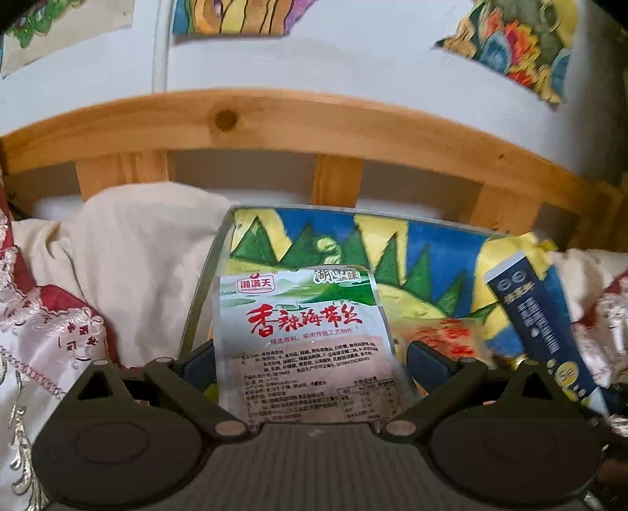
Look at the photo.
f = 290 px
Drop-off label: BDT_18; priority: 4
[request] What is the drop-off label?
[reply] BDT_18
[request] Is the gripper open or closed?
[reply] Open.
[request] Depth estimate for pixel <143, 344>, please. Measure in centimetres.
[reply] 20.5
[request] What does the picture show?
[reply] A black gripper faces a brightly painted tray holding several food packets, with a wooden rail, fabric and a wall with colourful pictures behind it.
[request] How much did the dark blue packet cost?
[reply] Can't tell from the photo.
